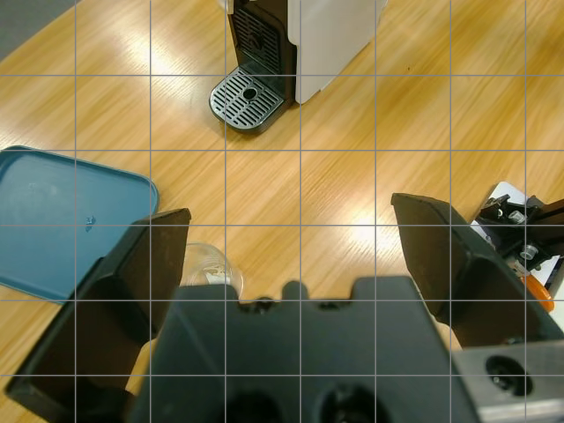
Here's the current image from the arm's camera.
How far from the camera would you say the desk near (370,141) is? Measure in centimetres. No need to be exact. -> 36
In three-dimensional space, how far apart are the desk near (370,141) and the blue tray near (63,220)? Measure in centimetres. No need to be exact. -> 41
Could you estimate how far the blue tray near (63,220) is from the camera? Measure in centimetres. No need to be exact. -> 32
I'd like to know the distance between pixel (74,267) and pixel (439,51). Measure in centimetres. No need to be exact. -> 59
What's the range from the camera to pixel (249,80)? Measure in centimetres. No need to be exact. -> 35
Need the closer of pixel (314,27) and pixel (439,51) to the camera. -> pixel (314,27)
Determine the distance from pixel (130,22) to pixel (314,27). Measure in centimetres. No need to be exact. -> 33
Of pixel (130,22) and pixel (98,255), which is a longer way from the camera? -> pixel (130,22)
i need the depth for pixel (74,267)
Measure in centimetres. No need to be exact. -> 31
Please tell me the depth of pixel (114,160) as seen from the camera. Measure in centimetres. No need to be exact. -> 35
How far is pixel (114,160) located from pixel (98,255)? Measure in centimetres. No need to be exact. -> 13
